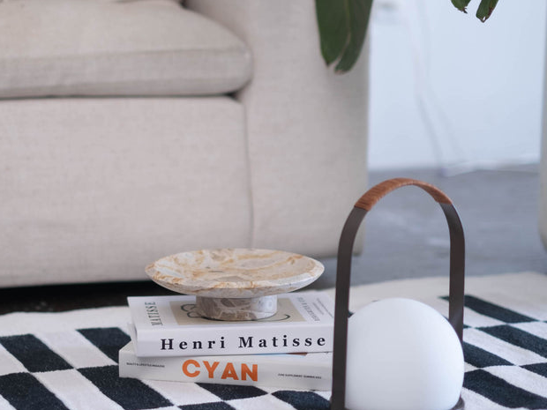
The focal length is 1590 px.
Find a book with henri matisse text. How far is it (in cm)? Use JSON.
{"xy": [231, 338], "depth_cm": 167.6}
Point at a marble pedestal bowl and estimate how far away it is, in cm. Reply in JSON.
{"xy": [236, 279], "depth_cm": 169.0}
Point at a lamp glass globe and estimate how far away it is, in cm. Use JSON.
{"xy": [402, 361], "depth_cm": 149.2}
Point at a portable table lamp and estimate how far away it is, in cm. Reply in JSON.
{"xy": [398, 347], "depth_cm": 149.9}
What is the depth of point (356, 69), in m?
2.178
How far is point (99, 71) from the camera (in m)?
2.050
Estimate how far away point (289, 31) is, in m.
2.150
